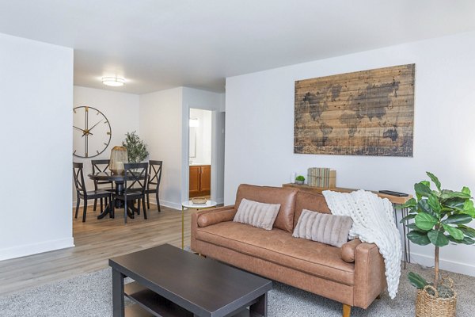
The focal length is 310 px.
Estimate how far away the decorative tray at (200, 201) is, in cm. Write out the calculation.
Opposite edges: (191, 201), (207, 201)
Real span ~ 18.8 cm
Span in the image = 207 - 191 = 16 px
Distance = focal length * real span / span in the image = 310 * 18.8 / 16 = 364.2 cm
